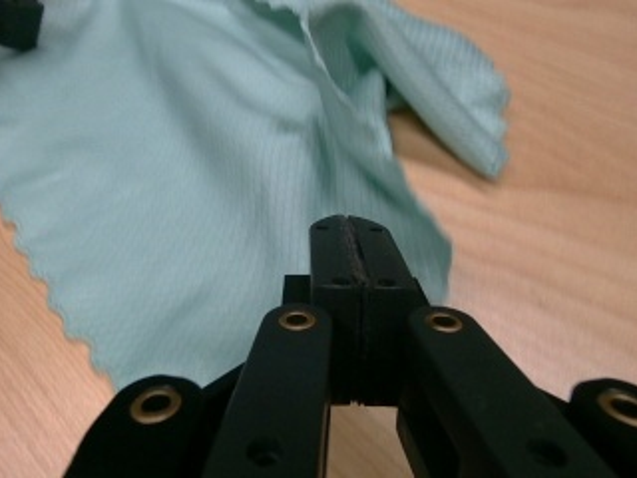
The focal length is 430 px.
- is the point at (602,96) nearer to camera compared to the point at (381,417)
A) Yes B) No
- B
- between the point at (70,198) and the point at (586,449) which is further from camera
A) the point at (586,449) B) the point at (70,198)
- B
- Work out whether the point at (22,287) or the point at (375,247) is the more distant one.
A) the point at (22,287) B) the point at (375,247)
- A
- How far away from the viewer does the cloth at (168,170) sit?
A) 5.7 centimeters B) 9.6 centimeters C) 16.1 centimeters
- C
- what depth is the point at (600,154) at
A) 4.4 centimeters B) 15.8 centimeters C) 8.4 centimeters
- B
